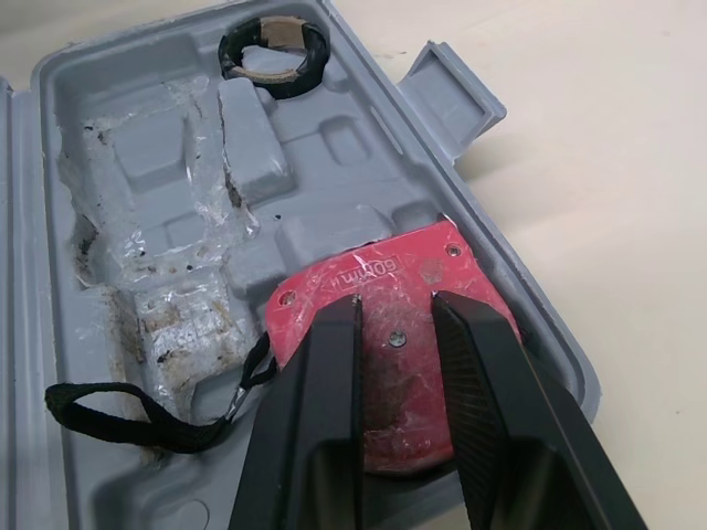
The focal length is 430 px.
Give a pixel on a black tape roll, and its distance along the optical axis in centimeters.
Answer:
[273, 87], 16.7 centimeters

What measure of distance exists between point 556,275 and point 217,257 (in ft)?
0.34

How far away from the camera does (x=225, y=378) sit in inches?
4.54

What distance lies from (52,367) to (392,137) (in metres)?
0.12

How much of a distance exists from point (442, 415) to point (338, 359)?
35mm

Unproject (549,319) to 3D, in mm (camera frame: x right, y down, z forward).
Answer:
(46, 13, 102)

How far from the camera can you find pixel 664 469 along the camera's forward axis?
0.10m

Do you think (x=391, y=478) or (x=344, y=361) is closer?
(x=344, y=361)

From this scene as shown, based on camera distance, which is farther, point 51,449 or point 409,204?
point 409,204

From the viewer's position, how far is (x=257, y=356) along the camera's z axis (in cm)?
11.6

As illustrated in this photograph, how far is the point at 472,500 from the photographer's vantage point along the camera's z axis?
0.07 metres

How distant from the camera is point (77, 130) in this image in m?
0.17

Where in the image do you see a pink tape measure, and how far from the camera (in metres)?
(376, 287), 0.108 metres

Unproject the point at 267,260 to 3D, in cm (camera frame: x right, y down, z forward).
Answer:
(-2.6, -0.1, 12.7)

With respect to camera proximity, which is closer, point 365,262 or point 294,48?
point 365,262

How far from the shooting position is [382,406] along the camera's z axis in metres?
0.09

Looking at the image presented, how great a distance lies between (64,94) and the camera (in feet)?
0.56

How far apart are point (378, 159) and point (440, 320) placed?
72mm

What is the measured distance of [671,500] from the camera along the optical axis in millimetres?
100
